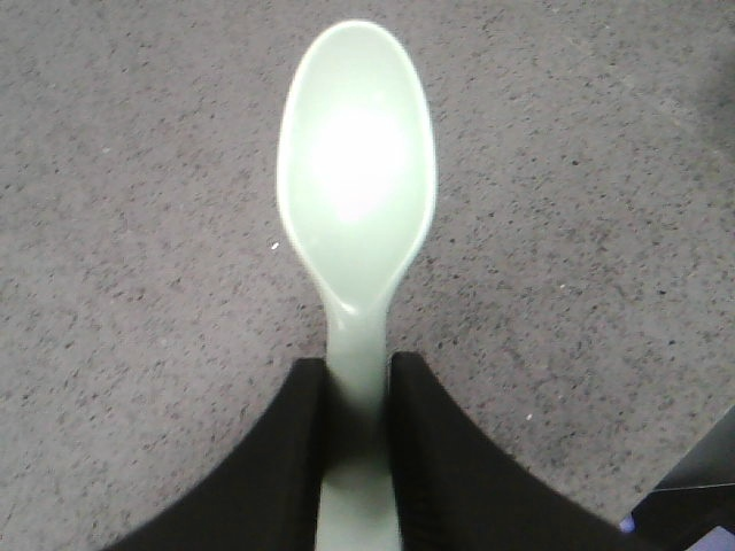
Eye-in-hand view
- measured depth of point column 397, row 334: 30.4 centimeters
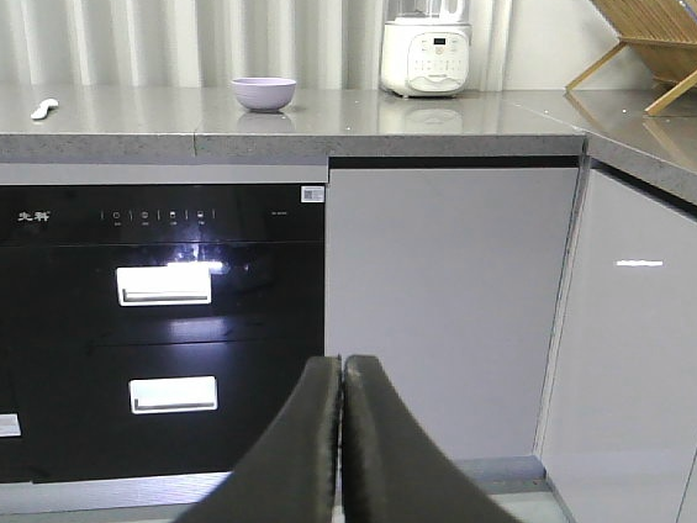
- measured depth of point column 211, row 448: 126.6 centimeters
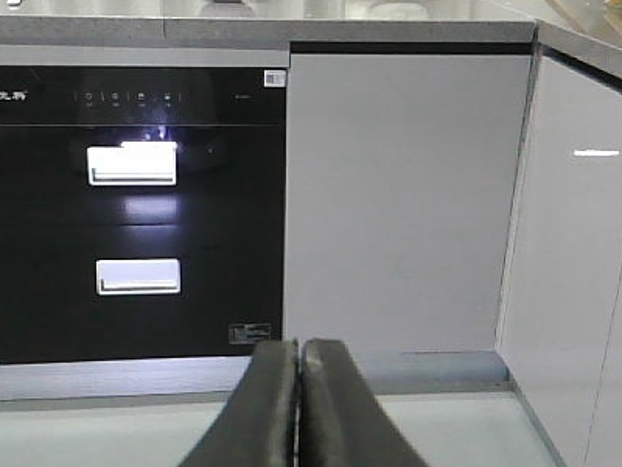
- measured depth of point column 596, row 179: 122.5 centimeters
